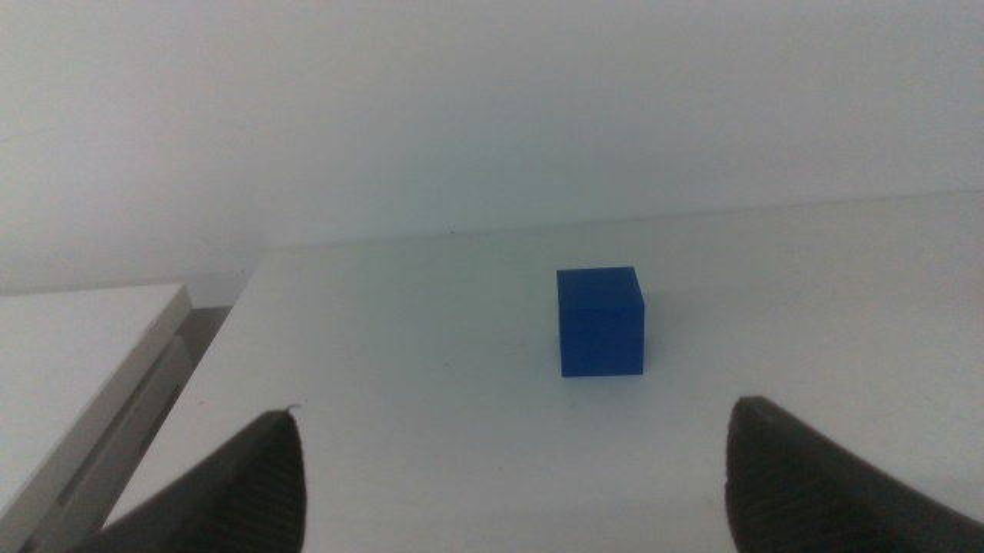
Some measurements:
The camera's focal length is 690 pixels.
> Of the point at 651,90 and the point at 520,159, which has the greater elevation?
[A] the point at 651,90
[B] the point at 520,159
A
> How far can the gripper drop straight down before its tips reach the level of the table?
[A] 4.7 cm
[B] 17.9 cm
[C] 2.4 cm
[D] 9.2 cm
B
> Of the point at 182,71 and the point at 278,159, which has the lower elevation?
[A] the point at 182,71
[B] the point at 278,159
B
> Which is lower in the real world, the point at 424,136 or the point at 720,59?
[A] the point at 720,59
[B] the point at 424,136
B
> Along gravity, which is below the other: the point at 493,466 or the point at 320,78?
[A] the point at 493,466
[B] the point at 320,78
A
